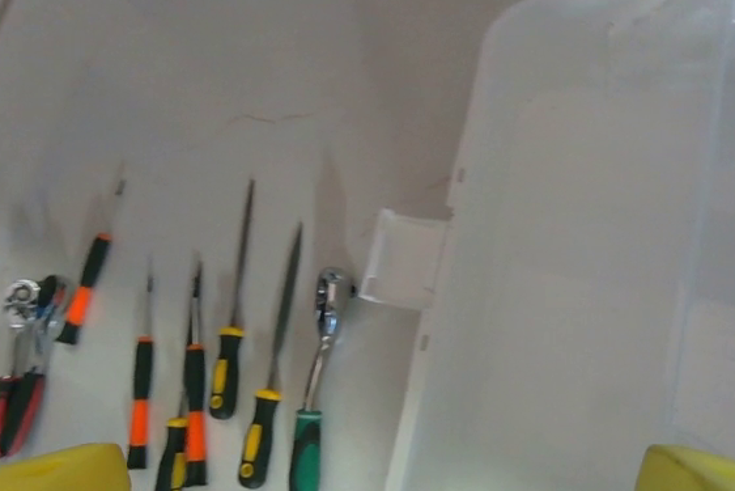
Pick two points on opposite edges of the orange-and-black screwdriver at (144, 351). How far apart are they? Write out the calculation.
True span ≈ 15.1 cm
Endpoints: (136, 468), (151, 266)
Span in the image = √((151 - 136)² + (468 - 266)²) = 203 px
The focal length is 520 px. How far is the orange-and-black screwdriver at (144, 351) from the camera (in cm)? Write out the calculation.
Depth = focal length · true span / span in the image = 520 · 15.1 / 203 = 38.7 cm
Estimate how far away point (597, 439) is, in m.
0.252
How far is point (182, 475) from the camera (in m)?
0.339
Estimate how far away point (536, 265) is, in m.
0.283
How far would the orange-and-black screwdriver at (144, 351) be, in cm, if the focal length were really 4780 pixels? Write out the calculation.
Depth = focal length · true span / span in the image = 4780 · 15.1 / 203 = 355.6 cm
